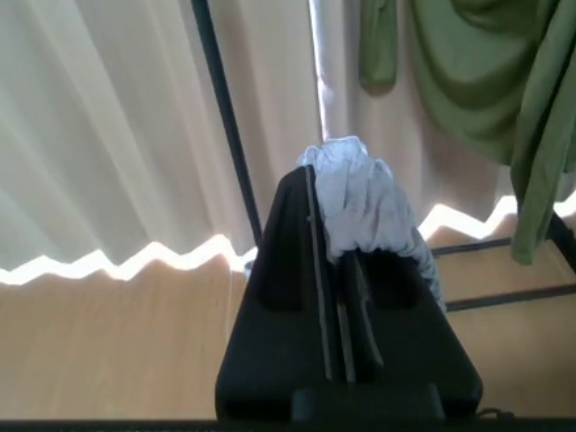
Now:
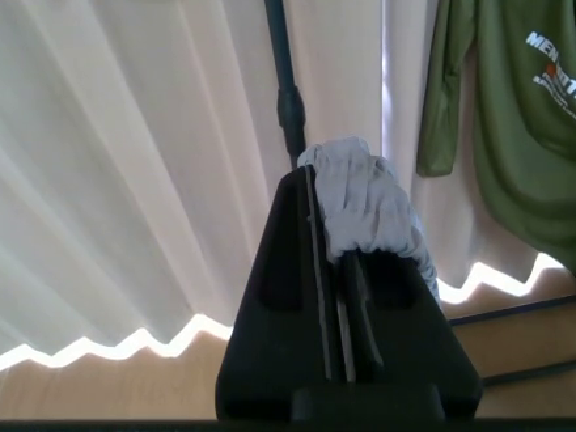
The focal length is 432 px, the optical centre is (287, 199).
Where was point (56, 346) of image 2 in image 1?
[15, 262]
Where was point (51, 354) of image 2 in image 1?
[9, 270]
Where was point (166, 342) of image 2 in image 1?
[119, 264]
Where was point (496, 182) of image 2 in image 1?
[428, 72]
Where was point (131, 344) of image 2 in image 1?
[87, 265]
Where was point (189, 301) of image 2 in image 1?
[145, 229]
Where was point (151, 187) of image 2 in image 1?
[87, 71]
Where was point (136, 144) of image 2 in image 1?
[66, 14]
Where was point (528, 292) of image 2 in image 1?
[489, 234]
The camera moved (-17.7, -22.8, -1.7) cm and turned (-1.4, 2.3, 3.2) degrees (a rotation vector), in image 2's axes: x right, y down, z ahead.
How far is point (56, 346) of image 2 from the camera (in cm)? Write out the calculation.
In image 1: (15, 262)
Lens distortion: small
With the camera's turn undone = (15, 262) rotated by (1.4, -2.3, -3.2) degrees = (-5, 269)
Disparity in y = 269 - 346 = -77 px
Pixels from centre = 269 - 199 = 70 px
Depth = (focal length * move down - pixels from centre * move ahead) / disparity = (432 * (-22.8) - 70 * (-1.7)) / (-77) = (-9849.6 - (-119)) / (-77) = -9730.6 / (-77) = 126.4 cm
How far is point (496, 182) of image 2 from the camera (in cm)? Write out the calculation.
In image 1: (428, 72)
Lens distortion: small
With the camera's turn undone = (428, 72) rotated by (1.4, -2.3, -3.2) degrees = (403, 55)
Disparity in y = 55 - 182 = -127 px
Pixels from centre = 55 - 199 = -144 px
Depth = (focal length * move down - pixels from centre * move ahead) / disparity = (432 * (-22.8) - (-144) * (-1.7)) / (-127) = (-9849.6 - 244.8) / (-127) = -10094.4 / (-127) = 79.5 cm
